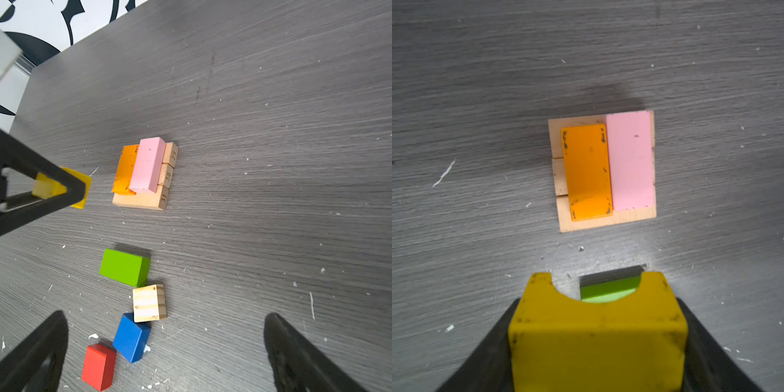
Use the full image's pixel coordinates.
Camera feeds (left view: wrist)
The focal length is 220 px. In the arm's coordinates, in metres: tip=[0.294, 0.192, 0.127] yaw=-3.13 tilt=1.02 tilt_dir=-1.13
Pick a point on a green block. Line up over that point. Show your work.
Green block: pixel (125, 266)
Going straight down, the gripper lands at: (241, 311)
Error right in the image: about -0.117 m
Error up in the image: about 0.042 m
Image right, in the arm's axes = (cos(yaw), sin(yaw)) = (cos(-3.13), sin(-3.13)) = (-1.000, -0.012)
Image up, in the arm's axes = (-sin(yaw), cos(yaw)) = (0.012, -1.000)
Move = error right * image right + error up * image up = -0.117 * (-1.000, -0.012) + 0.042 * (0.012, -1.000) = (0.118, -0.041) m
Target = tip + move = (0.294, 0.192) + (0.118, -0.041) = (0.412, 0.151) m
Length of the move = sqrt(0.118^2 + (-0.041)^2) = 0.125 m
Lined up before moving (within 0.02 m)? 0.125 >= 0.02, so no
